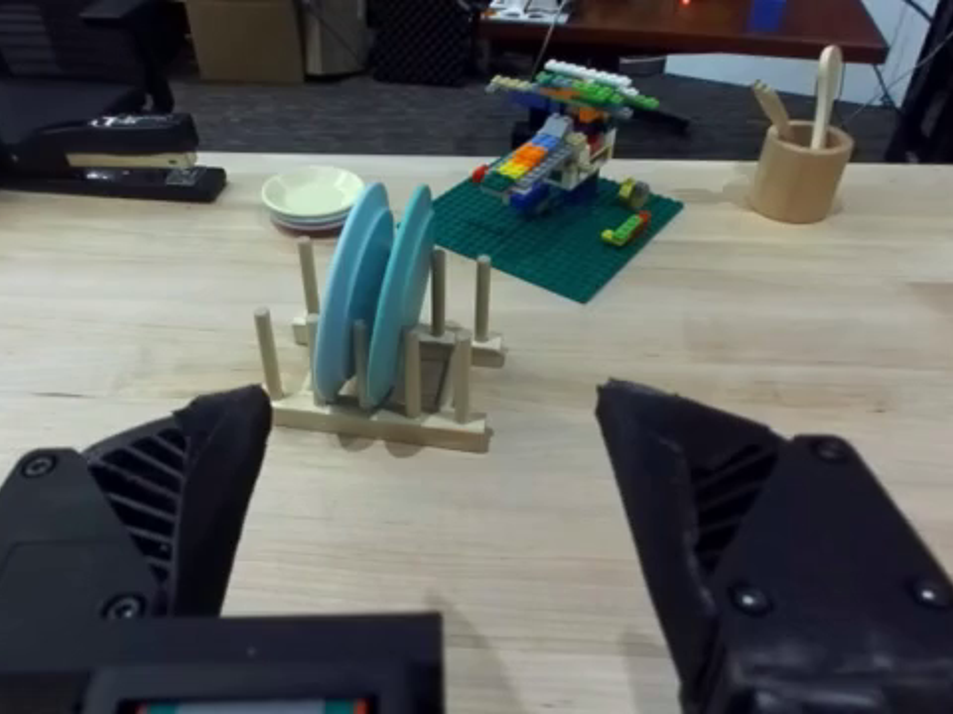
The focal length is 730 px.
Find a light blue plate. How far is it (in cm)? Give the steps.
Position in the image: (366, 240)
Edges: (326, 400), (378, 184)
Size in the image = √((378 − 326)² + (400 − 184)²) = 222 px
Physical size ≈ 10.8 cm
Depth = focal length × physical size / size in the image = 730 × 10.8 / 222 = 35.5 cm
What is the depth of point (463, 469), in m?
0.368
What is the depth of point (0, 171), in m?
0.600
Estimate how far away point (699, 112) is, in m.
2.846
